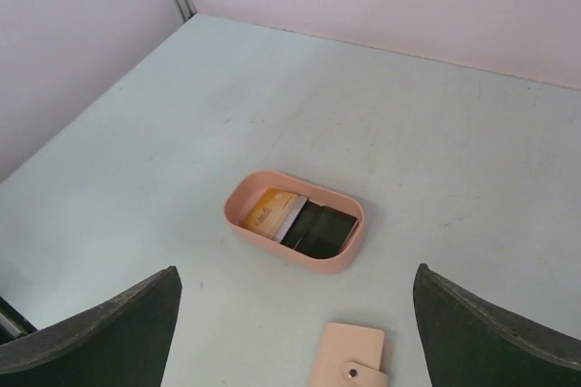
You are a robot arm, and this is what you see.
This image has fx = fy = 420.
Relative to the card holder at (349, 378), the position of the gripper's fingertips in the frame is higher.
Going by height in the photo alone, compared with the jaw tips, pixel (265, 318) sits lower.
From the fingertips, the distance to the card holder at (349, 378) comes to 31.2 cm.
